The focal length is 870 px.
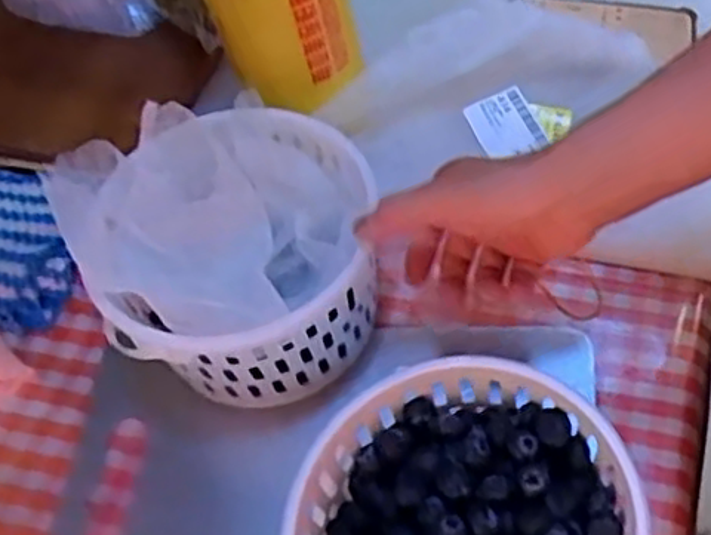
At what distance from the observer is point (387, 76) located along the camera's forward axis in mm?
643

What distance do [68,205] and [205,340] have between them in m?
0.13

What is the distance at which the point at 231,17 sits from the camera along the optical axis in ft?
1.92

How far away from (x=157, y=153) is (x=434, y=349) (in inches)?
8.79

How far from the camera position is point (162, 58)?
720mm

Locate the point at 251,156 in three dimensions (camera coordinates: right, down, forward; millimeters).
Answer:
(-66, -74, 585)

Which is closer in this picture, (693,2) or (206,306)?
(206,306)

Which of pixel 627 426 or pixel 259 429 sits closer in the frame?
pixel 627 426

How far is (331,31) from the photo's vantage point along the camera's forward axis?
601 mm

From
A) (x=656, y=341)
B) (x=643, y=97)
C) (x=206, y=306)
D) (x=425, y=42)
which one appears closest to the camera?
(x=643, y=97)

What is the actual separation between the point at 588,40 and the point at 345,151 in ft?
0.70

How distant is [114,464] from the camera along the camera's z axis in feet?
2.00

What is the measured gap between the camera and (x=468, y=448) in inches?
18.27

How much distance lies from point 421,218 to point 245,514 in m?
0.25

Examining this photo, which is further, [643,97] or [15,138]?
[15,138]

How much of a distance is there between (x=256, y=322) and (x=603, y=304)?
24.4 centimetres

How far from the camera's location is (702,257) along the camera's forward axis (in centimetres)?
59.1

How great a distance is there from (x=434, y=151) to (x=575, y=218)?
244mm

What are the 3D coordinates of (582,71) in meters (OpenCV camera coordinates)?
(0.176, -0.152, 0.648)

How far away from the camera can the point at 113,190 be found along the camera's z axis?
571 millimetres

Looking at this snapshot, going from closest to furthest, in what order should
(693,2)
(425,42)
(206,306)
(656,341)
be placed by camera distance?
(206,306), (656,341), (425,42), (693,2)

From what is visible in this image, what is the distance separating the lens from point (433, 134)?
2.198 feet

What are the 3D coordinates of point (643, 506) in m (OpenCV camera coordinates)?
(0.146, 0.121, 0.431)
